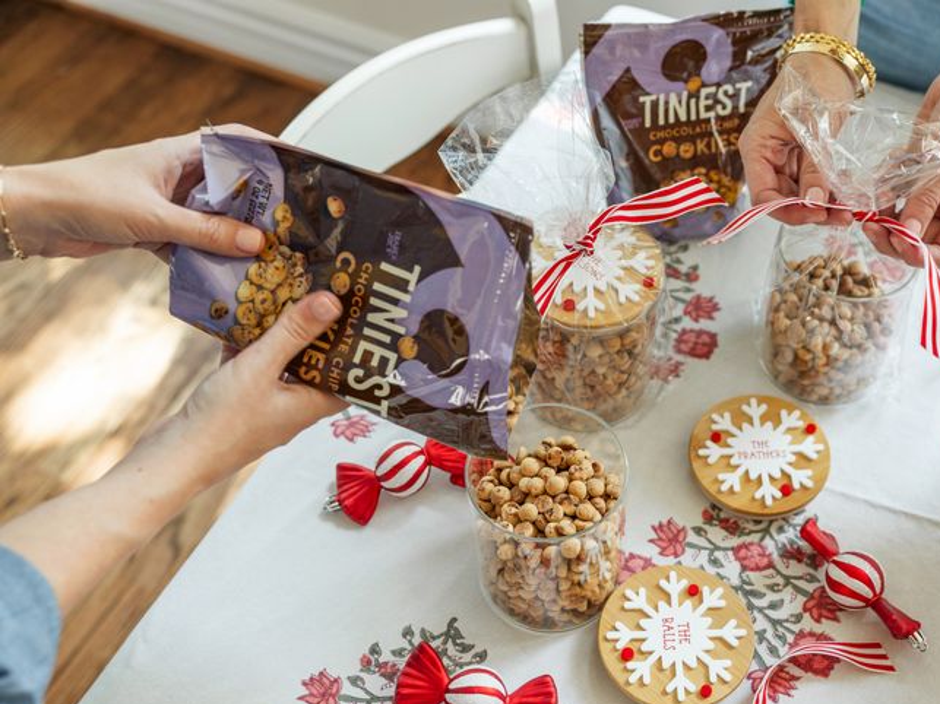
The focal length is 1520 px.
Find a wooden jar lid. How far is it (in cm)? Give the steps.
Position in the image: (676, 639)
Edge pixels: (600, 624), (753, 653)
Size in the image = √((753 - 600)² + (653 - 624)²) = 156 px
Real size ≈ 8.9 cm
Distance = focal length × real size / size in the image = 1520 × 8.9 / 156 = 86.7 cm
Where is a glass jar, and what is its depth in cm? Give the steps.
Position in the image: (528, 544)
Edge pixels: (537, 628), (566, 406)
Size in the image = √((566 - 537)² + (628 - 406)²) = 224 px
Real size ≈ 12.7 cm
Distance = focal length × real size / size in the image = 1520 × 12.7 / 224 = 86.2 cm
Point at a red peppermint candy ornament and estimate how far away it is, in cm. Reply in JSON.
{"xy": [477, 700], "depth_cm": 82.9}
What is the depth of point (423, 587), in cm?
90.7
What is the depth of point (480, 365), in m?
0.81
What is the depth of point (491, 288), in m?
0.80
